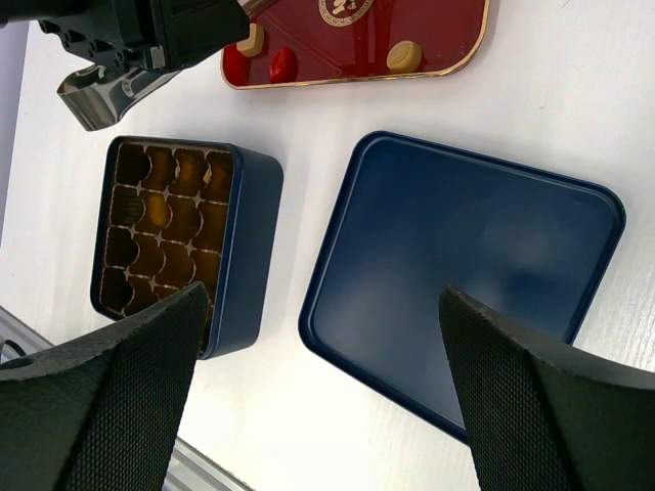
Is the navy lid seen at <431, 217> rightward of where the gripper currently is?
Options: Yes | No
Yes
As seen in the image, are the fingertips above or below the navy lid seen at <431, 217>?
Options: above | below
below
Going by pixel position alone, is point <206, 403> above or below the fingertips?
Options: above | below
below
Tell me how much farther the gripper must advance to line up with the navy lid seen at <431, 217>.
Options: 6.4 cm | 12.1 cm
12.1 cm
